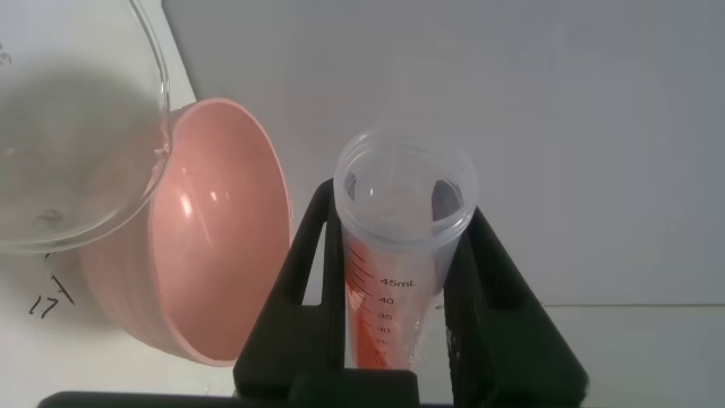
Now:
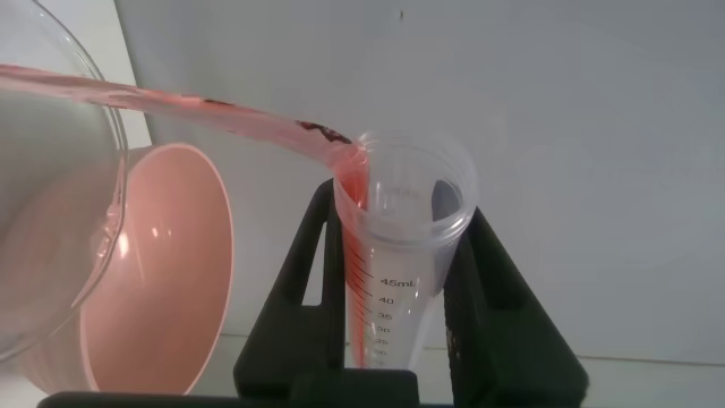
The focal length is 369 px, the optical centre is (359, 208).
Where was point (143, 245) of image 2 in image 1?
[205, 210]
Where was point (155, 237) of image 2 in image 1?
[215, 201]
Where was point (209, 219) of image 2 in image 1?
[261, 180]
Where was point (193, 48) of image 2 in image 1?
[225, 14]
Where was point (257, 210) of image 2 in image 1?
[308, 172]
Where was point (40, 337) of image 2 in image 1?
[119, 280]
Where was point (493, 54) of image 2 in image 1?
out of view
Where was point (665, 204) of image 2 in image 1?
out of view
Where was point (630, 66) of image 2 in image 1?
out of view
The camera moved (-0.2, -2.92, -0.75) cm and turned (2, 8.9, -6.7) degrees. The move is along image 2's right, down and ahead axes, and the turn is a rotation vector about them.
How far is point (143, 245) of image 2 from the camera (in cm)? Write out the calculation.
In image 1: (205, 210)
Lens distortion: small
Without the rotation = (205, 210) rotated by (-2, -8.9, 6.7) degrees = (133, 201)
Shift in y = 201 - 245 = -44 px
Pixels from centre = 201 - 208 = -7 px
Depth = (focal length · move down - pixels from centre · move ahead) / shift = (369 · (-2.92) - (-7) · (-0.75)) / (-44) = (-1077.48 - 5.25) / (-44) = -1082.73 / (-44) = 24.6 cm
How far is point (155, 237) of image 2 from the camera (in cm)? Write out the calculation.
In image 1: (215, 201)
Lens distortion: small
Without the rotation = (215, 201) rotated by (-2, -8.9, 6.7) degrees = (146, 192)
Shift in y = 192 - 237 = -45 px
Pixels from centre = 192 - 208 = -16 px
Depth = (focal length · move down - pixels from centre · move ahead) / shift = (369 · (-2.92) - (-16) · (-0.75)) / (-45) = (-1077.48 - 12) / (-45) = -1089.48 / (-45) = 24.2 cm
